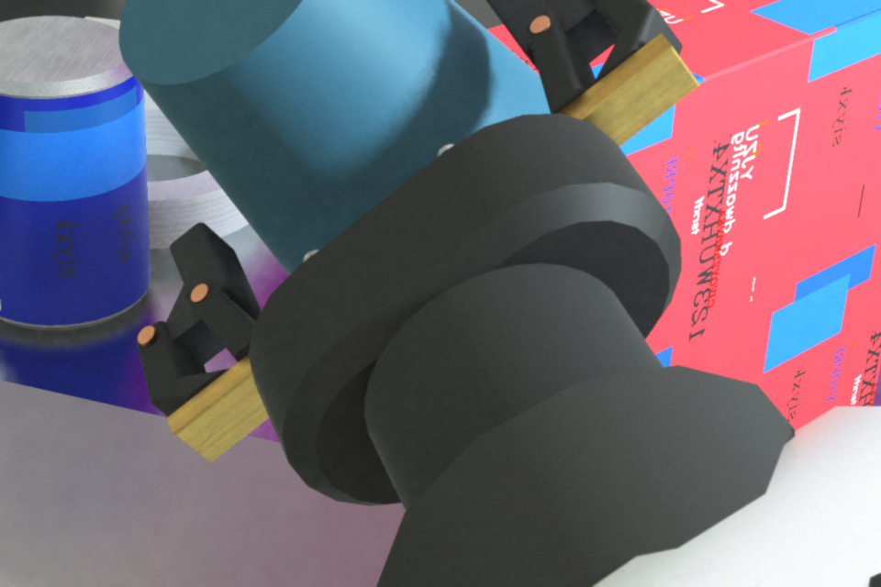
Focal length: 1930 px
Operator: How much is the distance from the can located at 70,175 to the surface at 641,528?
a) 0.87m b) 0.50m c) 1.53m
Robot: b)
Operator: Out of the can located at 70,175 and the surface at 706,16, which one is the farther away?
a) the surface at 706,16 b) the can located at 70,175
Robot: b)
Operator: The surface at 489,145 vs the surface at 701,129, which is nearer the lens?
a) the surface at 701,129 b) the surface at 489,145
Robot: b)
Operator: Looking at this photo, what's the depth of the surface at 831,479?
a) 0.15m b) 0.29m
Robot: b)
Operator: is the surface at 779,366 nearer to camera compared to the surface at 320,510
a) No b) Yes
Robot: b)
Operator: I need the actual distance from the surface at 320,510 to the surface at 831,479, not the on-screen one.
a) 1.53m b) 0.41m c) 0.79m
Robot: b)
